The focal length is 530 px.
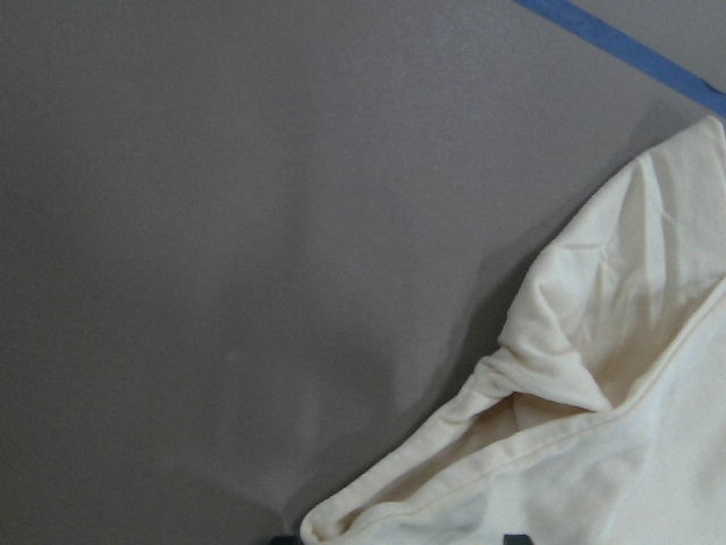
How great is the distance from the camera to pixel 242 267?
14.4 centimetres

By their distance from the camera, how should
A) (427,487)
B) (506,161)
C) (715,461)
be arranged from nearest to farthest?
(427,487) < (506,161) < (715,461)

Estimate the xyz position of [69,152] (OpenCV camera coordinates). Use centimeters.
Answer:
(-7.1, -3.0, 12.8)

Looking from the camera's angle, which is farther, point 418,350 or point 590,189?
point 590,189

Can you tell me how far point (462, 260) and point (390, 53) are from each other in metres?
0.067

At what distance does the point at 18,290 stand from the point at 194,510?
0.234 ft

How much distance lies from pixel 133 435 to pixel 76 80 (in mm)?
89

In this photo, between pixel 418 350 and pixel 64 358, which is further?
pixel 418 350

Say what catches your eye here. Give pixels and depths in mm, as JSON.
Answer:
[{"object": "hem", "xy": [521, 438], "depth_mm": 158}]

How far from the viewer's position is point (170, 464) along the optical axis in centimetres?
13.8

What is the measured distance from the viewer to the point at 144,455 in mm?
136

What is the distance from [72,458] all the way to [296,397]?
58 mm

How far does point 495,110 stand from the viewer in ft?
0.566

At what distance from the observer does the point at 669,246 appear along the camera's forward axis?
0.187m

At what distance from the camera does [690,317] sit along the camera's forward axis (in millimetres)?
179

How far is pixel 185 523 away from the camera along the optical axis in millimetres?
140

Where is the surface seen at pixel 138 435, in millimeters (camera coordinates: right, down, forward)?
(-58, 41, 135)

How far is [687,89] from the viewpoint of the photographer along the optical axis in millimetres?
205
